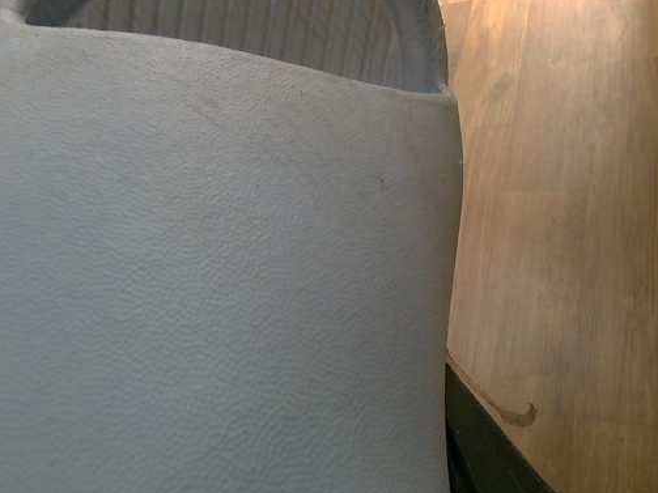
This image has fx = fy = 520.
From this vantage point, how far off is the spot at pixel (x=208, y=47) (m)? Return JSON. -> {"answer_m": 0.067}
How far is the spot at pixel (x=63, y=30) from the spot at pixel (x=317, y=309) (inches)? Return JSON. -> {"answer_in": 1.9}
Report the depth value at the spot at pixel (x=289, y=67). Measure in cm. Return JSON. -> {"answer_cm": 6.9}
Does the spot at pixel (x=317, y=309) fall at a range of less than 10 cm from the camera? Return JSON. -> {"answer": true}
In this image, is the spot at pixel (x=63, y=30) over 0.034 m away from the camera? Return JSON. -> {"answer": true}
